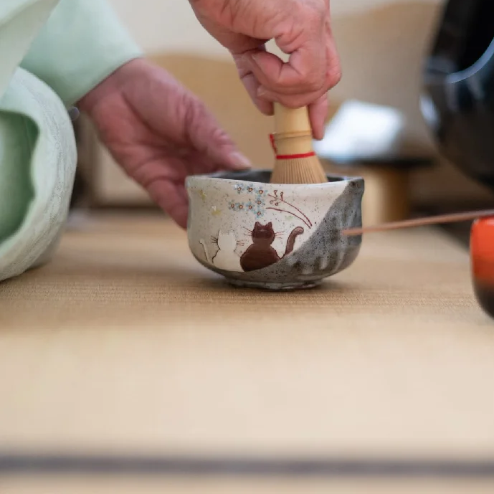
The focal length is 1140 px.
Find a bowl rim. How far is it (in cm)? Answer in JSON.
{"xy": [238, 178], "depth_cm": 83.1}
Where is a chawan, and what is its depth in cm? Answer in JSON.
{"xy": [273, 227], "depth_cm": 73.4}
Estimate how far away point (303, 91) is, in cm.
77.2
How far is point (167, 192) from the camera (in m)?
0.898
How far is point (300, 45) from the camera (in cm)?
75.2
